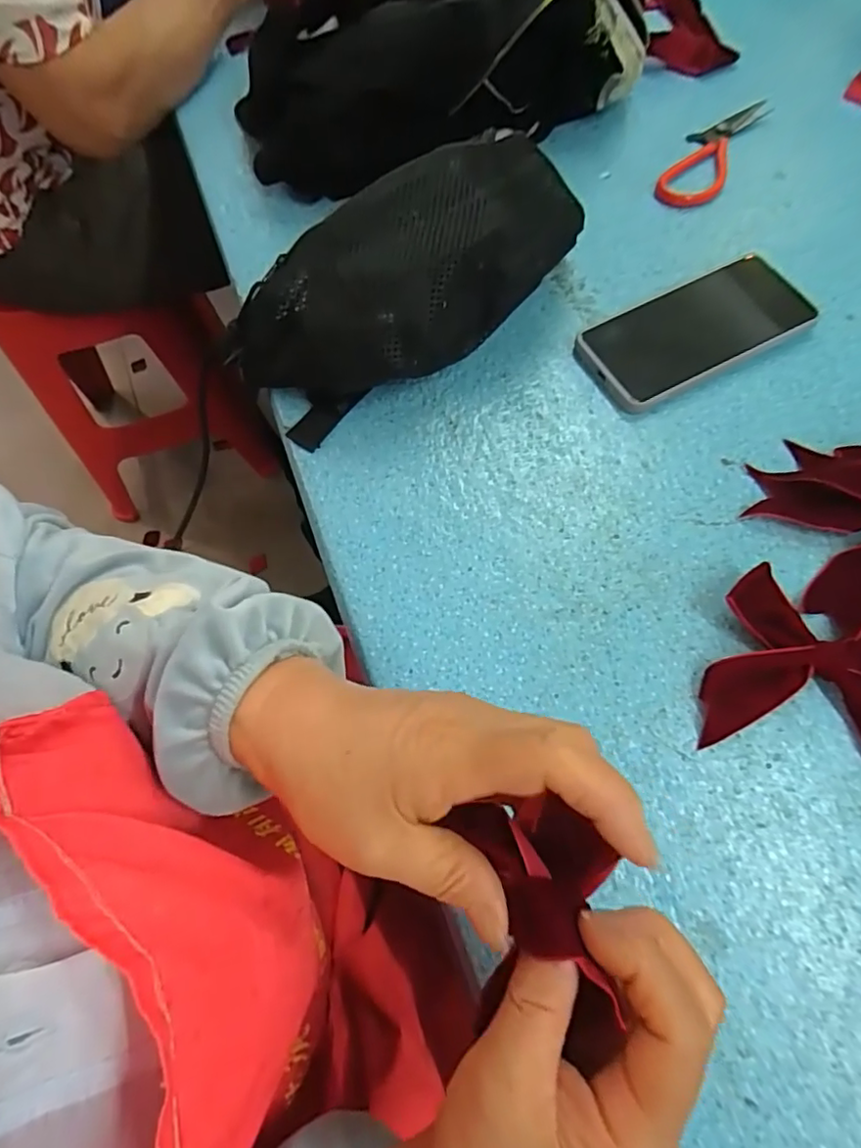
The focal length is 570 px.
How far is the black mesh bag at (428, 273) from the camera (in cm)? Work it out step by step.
Edges: (249, 385), (559, 173)
Physical span across the line of sight ≈ 25.9 cm
Apparent span = √((559 − 249)² + (385 − 173)²) = 376 px
Distance from the camera = focal length × physical span ÷ apparent span = 570 × 25.9 ÷ 376 = 39.3 cm
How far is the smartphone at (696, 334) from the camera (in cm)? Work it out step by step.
Edges: (596, 382), (796, 288)
Physical span across the line of sight ≈ 15.9 cm
Apparent span = √((796 − 596)² + (382 − 288)²) = 221 px
Distance from the camera = focal length × physical span ÷ apparent span = 570 × 15.9 ÷ 221 = 41.0 cm
